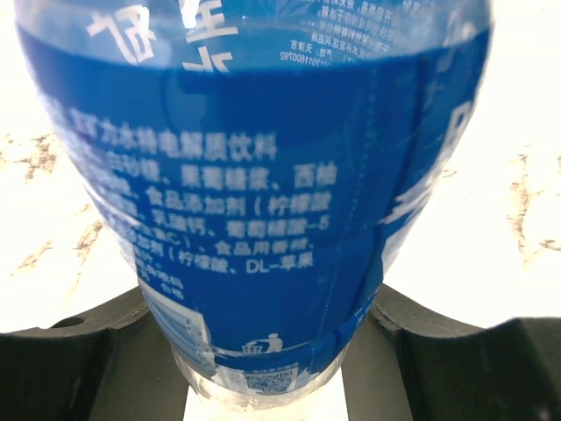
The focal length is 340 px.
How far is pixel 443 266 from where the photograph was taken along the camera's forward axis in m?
0.202

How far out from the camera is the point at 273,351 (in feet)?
0.229

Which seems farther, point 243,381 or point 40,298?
point 40,298

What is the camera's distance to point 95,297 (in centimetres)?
20.9

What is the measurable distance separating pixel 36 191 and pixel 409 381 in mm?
263

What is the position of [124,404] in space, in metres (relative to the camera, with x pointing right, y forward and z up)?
(-0.034, 0.073, -0.041)

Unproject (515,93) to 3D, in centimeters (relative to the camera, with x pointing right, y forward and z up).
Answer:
(16.1, 23.4, 8.4)

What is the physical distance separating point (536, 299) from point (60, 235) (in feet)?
0.967

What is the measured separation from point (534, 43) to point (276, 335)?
0.296 metres

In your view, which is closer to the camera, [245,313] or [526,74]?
[245,313]

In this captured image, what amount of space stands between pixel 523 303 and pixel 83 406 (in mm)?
219

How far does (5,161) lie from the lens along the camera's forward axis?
0.243 metres

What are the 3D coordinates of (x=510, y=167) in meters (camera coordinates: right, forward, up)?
(0.146, 0.218, 0.030)

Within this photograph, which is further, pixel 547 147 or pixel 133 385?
pixel 547 147

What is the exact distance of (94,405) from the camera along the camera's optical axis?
0.061 metres

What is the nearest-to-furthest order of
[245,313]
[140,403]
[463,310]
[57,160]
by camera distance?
[245,313]
[140,403]
[463,310]
[57,160]

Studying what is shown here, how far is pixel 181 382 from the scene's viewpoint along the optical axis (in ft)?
0.365

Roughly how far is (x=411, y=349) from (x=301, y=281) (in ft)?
0.080

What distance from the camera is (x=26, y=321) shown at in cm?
20.8

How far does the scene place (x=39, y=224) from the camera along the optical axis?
0.227 meters

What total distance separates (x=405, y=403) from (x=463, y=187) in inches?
7.18

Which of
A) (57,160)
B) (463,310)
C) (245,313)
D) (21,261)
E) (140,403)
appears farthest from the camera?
(57,160)

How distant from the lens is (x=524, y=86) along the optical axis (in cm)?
23.6
